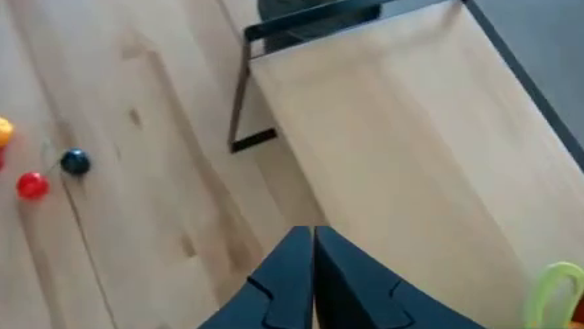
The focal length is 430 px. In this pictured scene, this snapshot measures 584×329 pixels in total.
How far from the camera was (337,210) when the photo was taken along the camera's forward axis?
275 millimetres

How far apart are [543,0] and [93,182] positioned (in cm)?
211.3

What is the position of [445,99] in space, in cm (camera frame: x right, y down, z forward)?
(11.4, -4.8, 32.4)

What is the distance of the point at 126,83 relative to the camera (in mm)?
442

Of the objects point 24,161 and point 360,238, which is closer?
point 360,238

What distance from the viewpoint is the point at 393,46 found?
0.334 metres

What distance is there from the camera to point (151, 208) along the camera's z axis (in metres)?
0.398

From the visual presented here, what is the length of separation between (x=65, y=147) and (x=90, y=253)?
107mm

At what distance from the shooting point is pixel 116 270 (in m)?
0.372

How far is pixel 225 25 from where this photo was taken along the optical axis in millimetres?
493

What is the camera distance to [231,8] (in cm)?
50.4

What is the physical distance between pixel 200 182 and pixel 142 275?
100 millimetres

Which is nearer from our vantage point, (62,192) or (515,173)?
(515,173)

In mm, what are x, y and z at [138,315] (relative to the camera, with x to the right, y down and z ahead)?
(-132, 129, 361)

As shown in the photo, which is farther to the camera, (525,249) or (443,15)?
(443,15)

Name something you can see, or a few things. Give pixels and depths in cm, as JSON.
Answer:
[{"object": "raised wooden shelf", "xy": [415, 112], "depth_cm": 31.4}]

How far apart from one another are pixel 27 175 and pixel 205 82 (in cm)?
19.3

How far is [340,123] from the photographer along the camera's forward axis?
0.982ft
